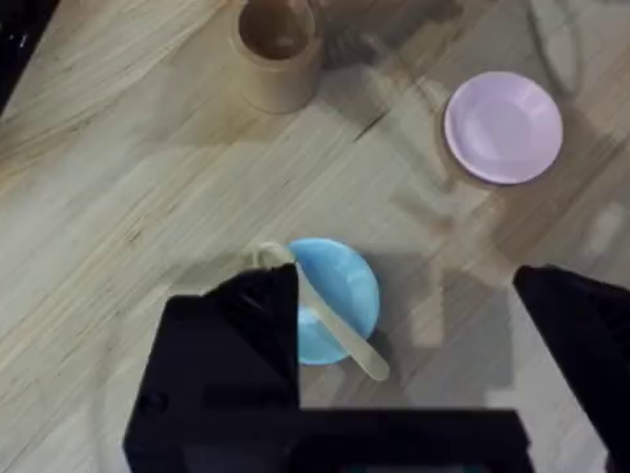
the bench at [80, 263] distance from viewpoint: 306 millimetres
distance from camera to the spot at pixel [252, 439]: 101 millimetres
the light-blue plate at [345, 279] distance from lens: 306 millimetres
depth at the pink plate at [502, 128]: 334 millimetres
